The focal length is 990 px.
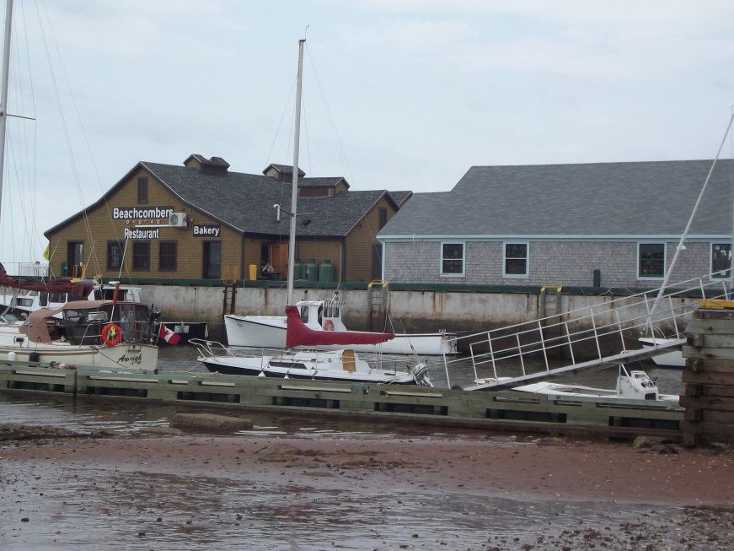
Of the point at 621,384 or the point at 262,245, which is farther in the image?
the point at 262,245

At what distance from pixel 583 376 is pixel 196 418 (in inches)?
694

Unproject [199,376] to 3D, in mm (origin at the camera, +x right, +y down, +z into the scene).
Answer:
(-4082, 2462, 24063)

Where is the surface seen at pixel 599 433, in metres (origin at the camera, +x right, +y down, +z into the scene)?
(4.39, 2.97, 18.62)

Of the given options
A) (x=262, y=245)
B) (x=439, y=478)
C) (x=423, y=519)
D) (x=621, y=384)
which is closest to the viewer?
(x=423, y=519)

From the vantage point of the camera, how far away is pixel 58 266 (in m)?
54.9

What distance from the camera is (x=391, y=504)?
12.9 meters

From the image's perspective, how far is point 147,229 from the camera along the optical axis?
5240cm

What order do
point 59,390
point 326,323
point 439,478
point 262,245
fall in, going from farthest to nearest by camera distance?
point 262,245, point 326,323, point 59,390, point 439,478

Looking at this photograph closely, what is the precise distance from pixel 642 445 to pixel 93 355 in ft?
57.3

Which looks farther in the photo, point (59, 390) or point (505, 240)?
point (505, 240)

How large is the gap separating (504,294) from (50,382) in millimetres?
20038

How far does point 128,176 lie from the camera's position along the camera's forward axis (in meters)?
53.0

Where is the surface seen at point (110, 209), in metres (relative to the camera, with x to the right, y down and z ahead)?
(-13.85, -3.55, 53.68)

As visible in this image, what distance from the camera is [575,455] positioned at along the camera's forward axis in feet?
53.7

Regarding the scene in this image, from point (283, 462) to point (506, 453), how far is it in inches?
150

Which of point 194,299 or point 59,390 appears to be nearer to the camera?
point 59,390

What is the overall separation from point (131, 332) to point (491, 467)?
1756 cm

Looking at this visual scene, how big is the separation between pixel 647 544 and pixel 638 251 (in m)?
31.8

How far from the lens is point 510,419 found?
19793mm

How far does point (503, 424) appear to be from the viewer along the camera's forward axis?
19.7 meters

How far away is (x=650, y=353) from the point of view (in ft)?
58.8

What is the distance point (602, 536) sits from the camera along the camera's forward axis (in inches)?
433
